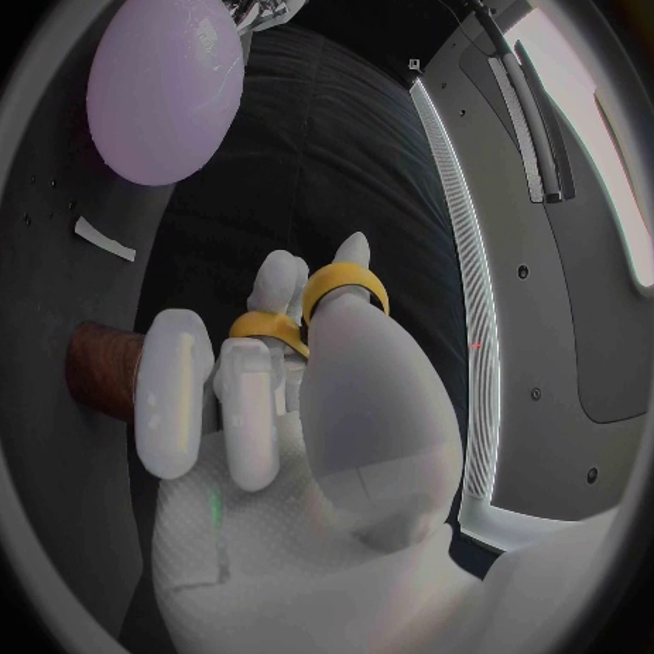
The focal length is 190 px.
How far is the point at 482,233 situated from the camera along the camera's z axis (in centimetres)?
110.6

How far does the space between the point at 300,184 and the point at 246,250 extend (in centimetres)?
35.1

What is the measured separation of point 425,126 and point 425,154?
50.1 cm

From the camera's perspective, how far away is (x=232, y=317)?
579 mm

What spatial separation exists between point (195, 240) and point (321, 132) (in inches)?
31.35

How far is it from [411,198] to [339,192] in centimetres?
59.7

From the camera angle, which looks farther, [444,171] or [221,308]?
[444,171]

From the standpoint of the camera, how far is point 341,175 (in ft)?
2.761

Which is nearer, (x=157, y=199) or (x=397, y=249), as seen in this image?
(x=157, y=199)

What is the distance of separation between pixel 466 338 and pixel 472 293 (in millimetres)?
272

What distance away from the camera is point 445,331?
1095 mm

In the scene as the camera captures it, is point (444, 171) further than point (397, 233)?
Yes

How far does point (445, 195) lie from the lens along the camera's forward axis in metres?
1.338

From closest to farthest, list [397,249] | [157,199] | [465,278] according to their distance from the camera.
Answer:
[157,199] < [397,249] < [465,278]

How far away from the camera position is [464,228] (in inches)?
48.27

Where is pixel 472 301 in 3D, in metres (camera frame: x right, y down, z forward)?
(1.084, -0.144, 1.182)

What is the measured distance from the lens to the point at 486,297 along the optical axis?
1.095m

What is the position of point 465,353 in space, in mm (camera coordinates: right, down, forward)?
(1007, 160, 1179)

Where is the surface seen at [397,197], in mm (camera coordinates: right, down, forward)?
(440, -634, 1023)

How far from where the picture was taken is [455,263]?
4.114 feet

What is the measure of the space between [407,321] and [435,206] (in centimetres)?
88.8

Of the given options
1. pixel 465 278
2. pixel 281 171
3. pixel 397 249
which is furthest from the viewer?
pixel 465 278

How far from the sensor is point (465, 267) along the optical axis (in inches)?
48.36
